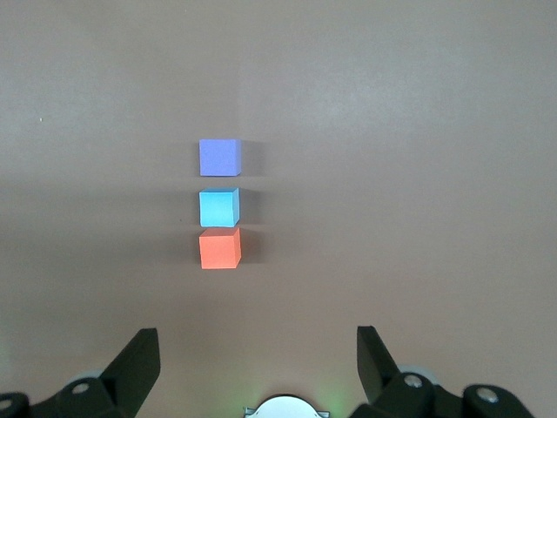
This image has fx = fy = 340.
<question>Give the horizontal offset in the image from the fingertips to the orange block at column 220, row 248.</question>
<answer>Left by 9.1 centimeters</answer>
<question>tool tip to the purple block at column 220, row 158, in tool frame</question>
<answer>Left by 8.5 centimeters, up by 9.8 centimeters, forward by 40.9 centimeters</answer>
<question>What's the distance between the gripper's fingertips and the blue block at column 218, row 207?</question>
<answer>~42.9 centimeters</answer>
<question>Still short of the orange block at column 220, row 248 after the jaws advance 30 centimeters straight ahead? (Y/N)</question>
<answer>Y</answer>
